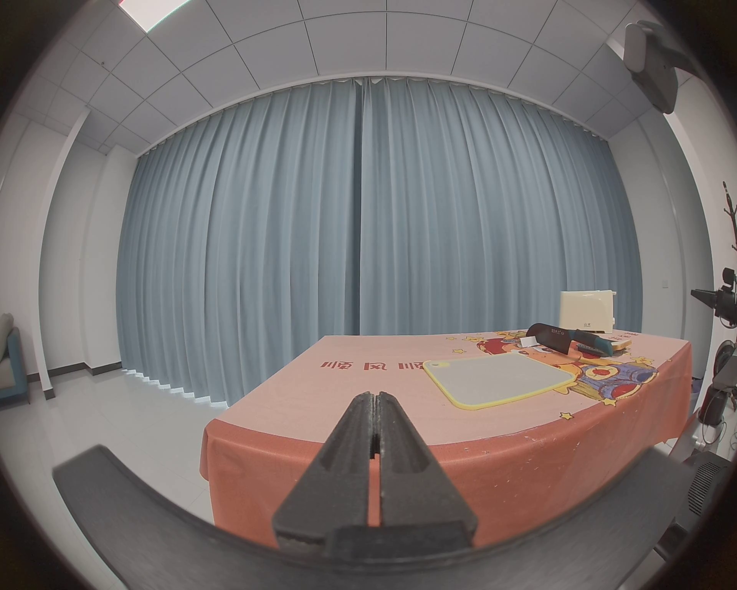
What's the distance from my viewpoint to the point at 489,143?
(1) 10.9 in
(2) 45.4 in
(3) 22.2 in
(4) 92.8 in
2
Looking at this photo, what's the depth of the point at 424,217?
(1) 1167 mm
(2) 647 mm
1
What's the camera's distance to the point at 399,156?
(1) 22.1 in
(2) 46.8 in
2
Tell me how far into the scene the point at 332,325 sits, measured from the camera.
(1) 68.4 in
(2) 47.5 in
2
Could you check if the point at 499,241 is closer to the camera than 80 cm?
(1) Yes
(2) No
2
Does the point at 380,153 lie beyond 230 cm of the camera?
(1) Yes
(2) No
2
